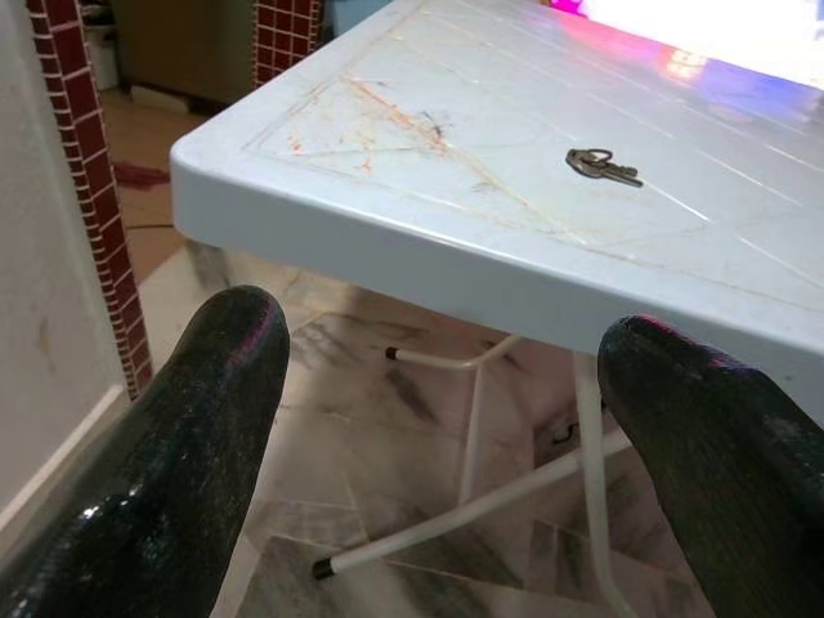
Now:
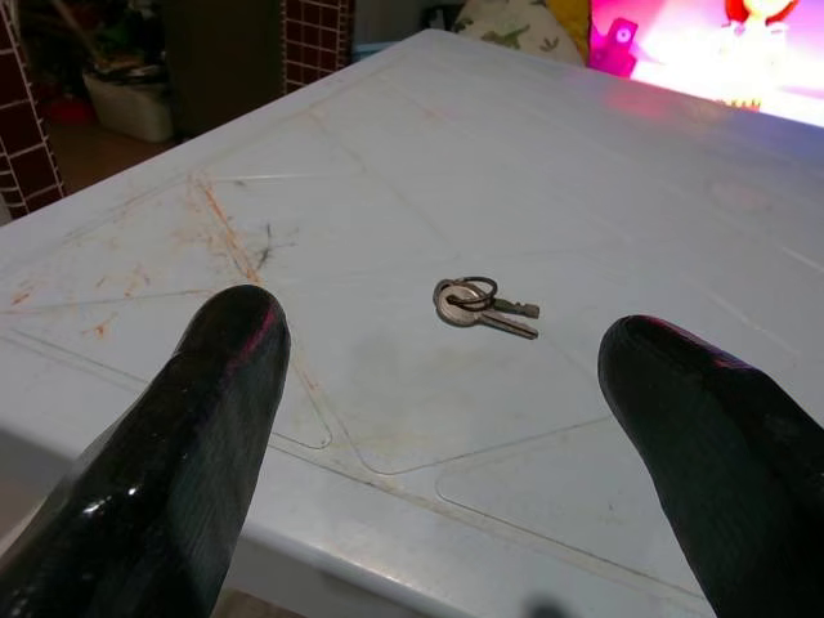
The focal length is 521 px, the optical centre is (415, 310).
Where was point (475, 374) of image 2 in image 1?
[617, 202]
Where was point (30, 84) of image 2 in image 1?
[77, 5]
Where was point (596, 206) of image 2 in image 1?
[635, 115]
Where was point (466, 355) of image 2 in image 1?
[606, 193]
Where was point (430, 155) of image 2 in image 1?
[502, 73]
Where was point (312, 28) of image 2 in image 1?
out of view
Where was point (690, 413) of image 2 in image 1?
on the gripper
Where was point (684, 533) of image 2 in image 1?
on the gripper
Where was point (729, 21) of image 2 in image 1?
out of view
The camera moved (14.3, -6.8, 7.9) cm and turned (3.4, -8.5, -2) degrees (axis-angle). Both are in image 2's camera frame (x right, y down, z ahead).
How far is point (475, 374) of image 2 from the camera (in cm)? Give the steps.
Match in image 1: (617, 202)
Lens distortion: small
Without the rotation = (617, 202) rotated by (-3.4, 8.5, 2) degrees = (713, 236)
Shift in x = 713 - 475 = 238 px
Pixels from centre = 713 - 415 = 298 px
Depth = (focal length * move right - pixels from centre * move ahead) / shift = (521 * 14.3 - 298 * 7.9) / 238 = (7450.3 - 2354.2) / 238 = 5096.1 / 238 = 21.4 cm
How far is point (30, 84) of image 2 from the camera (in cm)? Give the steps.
Match in image 1: (77, 5)
Lens distortion: small
Without the rotation = (77, 5) rotated by (-3.4, 8.5, 2) degrees = (195, 57)
Shift in x = 195 - 30 = 165 px
Pixels from centre = 195 - 415 = -220 px
Depth = (focal length * move right - pixels from centre * move ahead) / shift = (521 * 14.3 - (-220) * 7.9) / 165 = (7450.3 - (-1738)) / 165 = 9188.3 / 165 = 55.7 cm
